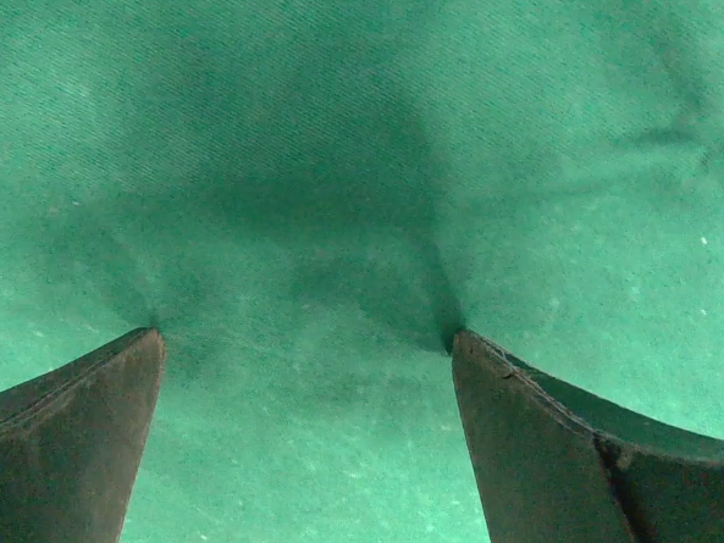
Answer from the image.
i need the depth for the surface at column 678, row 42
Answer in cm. Approximately 11.6 cm.
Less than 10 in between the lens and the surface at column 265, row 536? Yes.
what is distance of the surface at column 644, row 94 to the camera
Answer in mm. Approximately 121 mm.
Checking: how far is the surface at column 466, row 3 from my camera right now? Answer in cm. Approximately 11.2 cm.
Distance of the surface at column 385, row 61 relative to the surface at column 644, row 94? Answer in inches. Approximately 2.3 in.
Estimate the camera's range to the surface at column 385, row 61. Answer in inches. Approximately 4.6 in.
